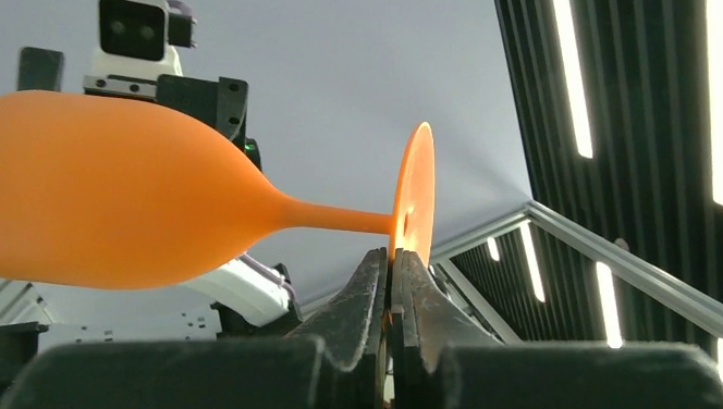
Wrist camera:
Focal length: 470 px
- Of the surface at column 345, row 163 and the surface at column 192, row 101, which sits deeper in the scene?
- The surface at column 345, row 163.
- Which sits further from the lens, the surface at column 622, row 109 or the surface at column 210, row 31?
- The surface at column 622, row 109.
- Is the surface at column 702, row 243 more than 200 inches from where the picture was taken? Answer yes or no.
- No.
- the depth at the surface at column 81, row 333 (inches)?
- Around 22.8 inches.
